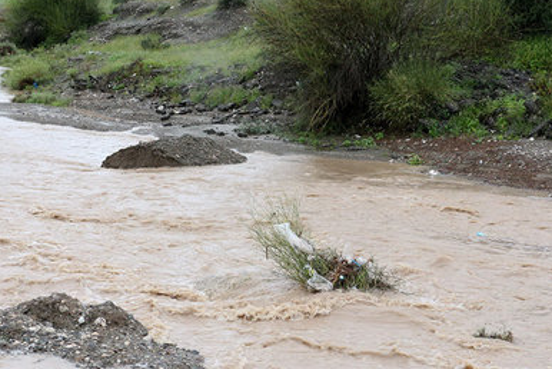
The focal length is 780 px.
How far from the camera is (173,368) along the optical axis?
594 centimetres

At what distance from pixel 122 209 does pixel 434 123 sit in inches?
314

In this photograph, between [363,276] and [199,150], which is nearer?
[363,276]

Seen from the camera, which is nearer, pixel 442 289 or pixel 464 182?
pixel 442 289

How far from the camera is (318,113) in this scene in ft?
57.1

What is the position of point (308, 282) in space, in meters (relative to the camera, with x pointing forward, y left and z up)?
(7.80, -0.32, -0.97)

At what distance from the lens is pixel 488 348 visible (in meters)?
6.67

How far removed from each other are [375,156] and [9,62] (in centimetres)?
2370

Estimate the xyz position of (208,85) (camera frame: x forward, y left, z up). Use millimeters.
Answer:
(22437, 1977, 2896)

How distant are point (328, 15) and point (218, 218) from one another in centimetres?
772

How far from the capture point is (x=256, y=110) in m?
19.9

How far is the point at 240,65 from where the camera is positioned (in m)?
22.8

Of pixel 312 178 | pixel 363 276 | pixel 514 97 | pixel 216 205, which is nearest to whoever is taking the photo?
pixel 363 276

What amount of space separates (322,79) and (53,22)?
2288 cm

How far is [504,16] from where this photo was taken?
1933 cm

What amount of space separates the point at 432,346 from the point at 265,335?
1419mm

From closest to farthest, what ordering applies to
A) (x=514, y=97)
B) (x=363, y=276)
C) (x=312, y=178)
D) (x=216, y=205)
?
(x=363, y=276) → (x=216, y=205) → (x=312, y=178) → (x=514, y=97)

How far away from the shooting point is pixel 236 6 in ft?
101

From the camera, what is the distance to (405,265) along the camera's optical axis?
8.95m

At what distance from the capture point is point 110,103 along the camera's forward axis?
23227 millimetres

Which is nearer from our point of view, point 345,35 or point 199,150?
point 199,150

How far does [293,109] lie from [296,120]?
512 millimetres

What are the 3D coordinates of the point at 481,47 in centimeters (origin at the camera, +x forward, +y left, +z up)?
(1890, -492, 329)
